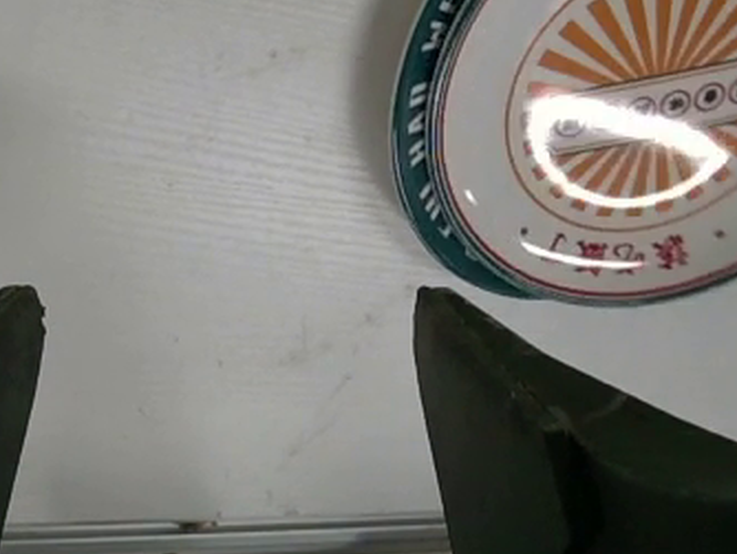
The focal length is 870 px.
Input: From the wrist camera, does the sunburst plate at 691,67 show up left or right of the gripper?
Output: right
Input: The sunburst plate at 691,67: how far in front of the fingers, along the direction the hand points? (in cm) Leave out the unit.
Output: 15.9
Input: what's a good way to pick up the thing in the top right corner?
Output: grip it by the rim
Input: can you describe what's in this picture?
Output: a white plate with an orange sunburst design sits on top of a teal-rimmed one on a pale surface, with dark gripper fingers poking in from the sides.
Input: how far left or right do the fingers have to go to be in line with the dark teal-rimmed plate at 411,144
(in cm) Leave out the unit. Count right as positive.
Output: 5.9
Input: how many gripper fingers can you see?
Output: two
